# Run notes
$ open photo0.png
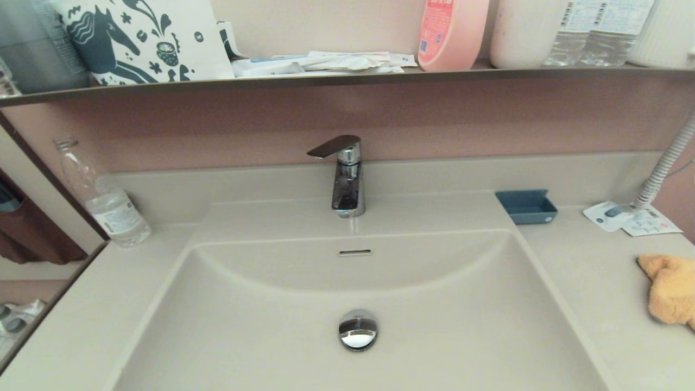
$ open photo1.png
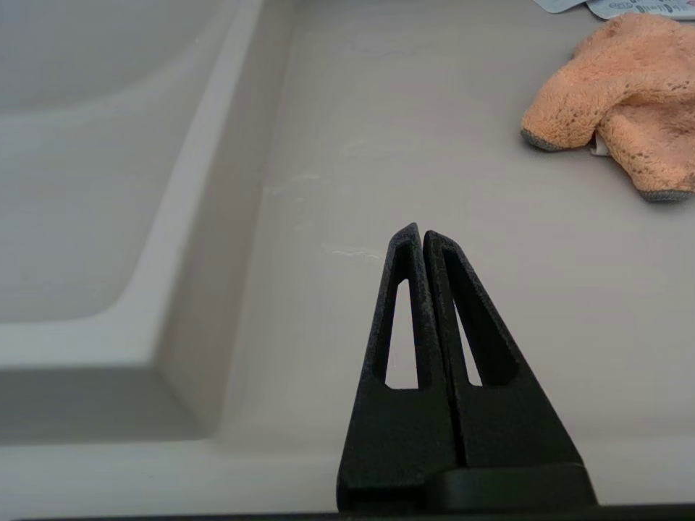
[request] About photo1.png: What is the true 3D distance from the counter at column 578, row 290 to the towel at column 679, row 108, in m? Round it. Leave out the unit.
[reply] 0.13
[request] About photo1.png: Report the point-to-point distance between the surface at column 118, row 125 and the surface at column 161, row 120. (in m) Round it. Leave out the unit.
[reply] 0.04
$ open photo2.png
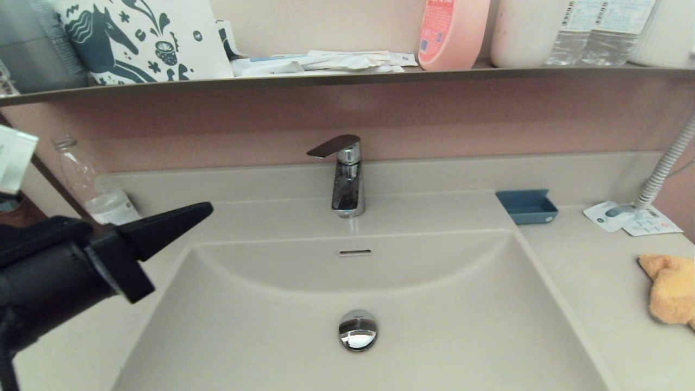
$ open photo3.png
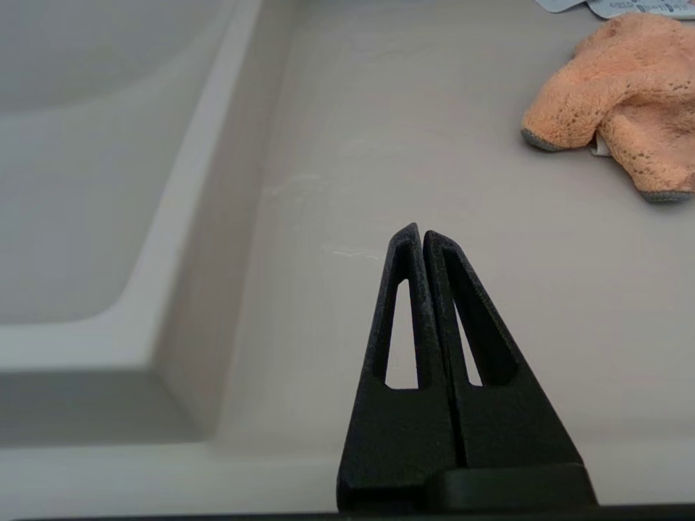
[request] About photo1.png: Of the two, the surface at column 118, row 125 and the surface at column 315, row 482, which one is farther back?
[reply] surface at column 118, row 125
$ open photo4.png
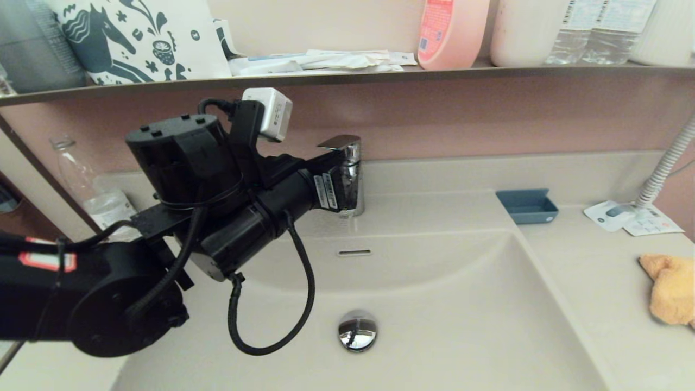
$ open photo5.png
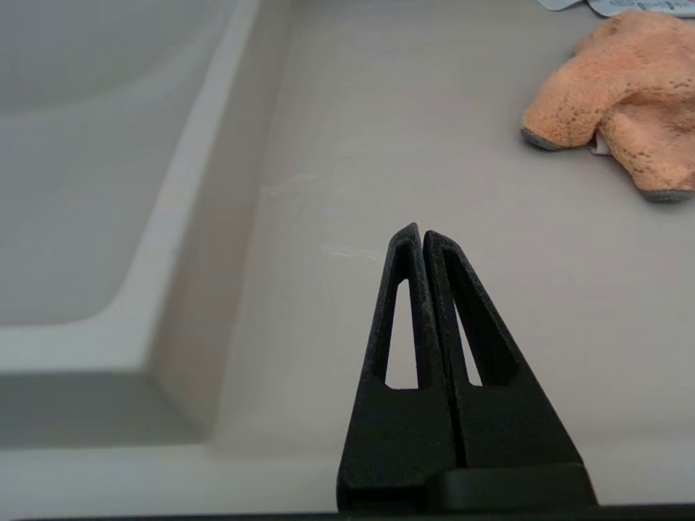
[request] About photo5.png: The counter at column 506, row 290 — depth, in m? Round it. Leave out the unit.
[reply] 0.21
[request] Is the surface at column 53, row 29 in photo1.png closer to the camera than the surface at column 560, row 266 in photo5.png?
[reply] no
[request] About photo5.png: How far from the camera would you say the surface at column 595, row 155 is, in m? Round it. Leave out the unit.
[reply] 0.26
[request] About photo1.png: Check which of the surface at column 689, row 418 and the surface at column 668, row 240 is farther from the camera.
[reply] surface at column 668, row 240
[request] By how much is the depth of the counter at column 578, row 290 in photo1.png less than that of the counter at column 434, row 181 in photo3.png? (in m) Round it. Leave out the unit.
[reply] 0.05
